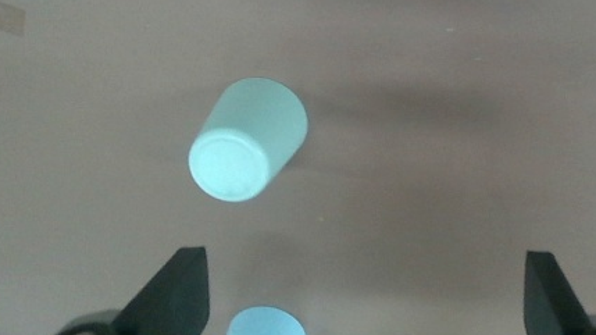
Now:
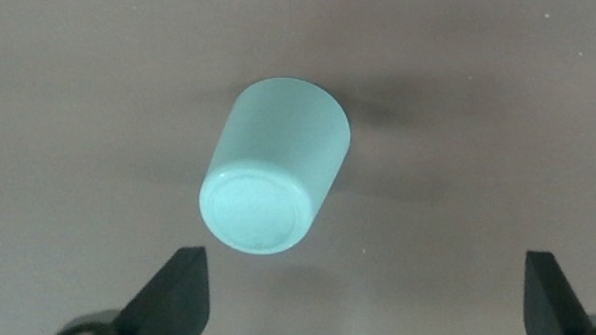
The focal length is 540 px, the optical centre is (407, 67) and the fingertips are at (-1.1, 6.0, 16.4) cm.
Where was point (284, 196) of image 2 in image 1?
[250, 158]
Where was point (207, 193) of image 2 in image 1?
[194, 151]
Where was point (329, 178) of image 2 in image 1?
[288, 154]
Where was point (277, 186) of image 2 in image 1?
[247, 150]
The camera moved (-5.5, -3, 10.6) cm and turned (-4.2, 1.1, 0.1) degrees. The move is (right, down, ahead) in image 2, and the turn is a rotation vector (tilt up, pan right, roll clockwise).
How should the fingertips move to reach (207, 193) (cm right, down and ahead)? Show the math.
In image 1: (194, 151)
Lens distortion: small
Without the rotation = (194, 151) rotated by (4.2, -1.1, -0.1) degrees = (184, 112)
Disparity in y = 112 - 193 = -81 px
Pixels from centre = 112 - 67 = 45 px
Depth = (focal length × move down - pixels from centre × move ahead) / disparity = (540 × (-3) - 45 × 10.6) / (-81) = (-1620 - 477) / (-81) = -2097 / (-81) = 25.9 cm
Right of the camera = (x - centre x) × depth / focal length = (207 - 407) × 25.9 / 540 = -9.6 cm
Down from the camera = (y - centre y) × depth / focal length = (193 - 67) × 25.9 / 540 = 6.0 cm
From the fingertips = (right, down, depth) - fingertips = (-9.6, 6.0, 25.9) - (-1.1, 6.0, 16.4) = (-8.5, 0.0, 9.5) cm
Between the fingers? no
